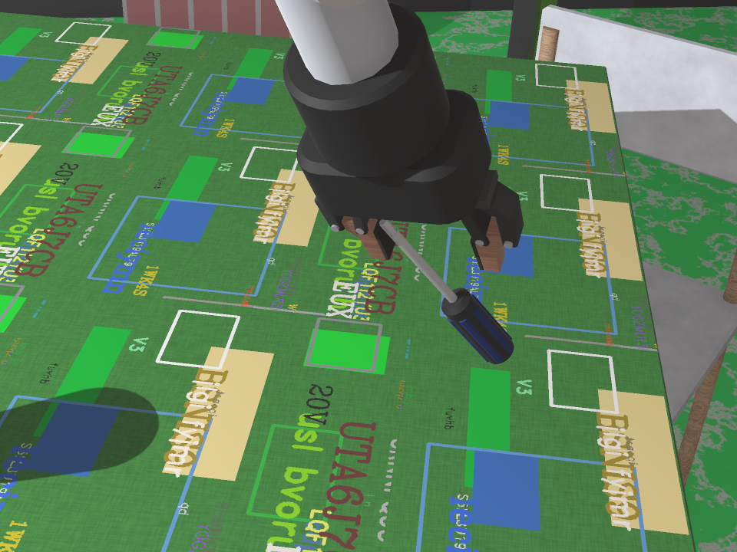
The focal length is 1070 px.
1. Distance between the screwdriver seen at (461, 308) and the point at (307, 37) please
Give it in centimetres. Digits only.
23.2
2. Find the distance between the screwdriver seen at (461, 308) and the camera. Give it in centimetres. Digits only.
61.6
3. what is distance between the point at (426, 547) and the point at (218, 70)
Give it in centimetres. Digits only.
80.5
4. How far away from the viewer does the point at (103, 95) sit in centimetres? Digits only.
125.9
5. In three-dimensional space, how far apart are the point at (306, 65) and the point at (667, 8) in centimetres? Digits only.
412.5
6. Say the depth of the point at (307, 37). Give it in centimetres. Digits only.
43.0
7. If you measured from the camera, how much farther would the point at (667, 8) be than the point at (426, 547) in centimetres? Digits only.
356.9
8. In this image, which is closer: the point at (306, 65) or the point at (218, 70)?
point at (306, 65)
